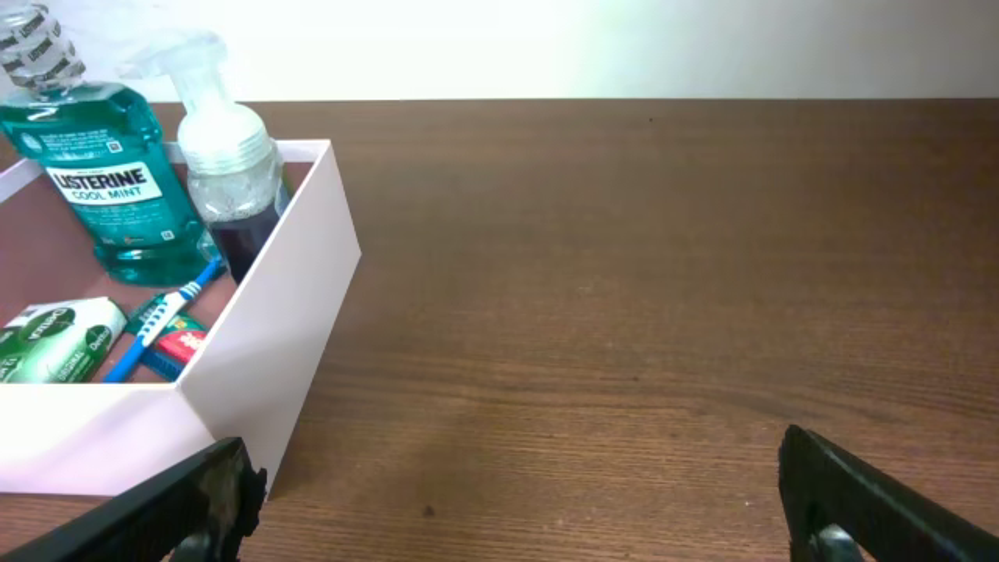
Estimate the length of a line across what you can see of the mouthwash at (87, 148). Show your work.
Actual size ≈ 7.1 cm
Edge pixels: (50, 176), (148, 103)
Size in the image = √((148 - 50)² + (176 - 103)²) = 122 px
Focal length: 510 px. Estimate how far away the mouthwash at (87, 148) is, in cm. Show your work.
Distance = focal length × actual size / size in the image = 510 × 7.1 / 122 = 29.7 cm
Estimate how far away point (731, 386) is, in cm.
28.2
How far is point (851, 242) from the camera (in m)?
0.372
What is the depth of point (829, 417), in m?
0.264
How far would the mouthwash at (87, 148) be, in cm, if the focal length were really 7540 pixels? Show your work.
Distance = focal length × actual size / size in the image = 7540 × 7.1 / 122 = 438.8 cm
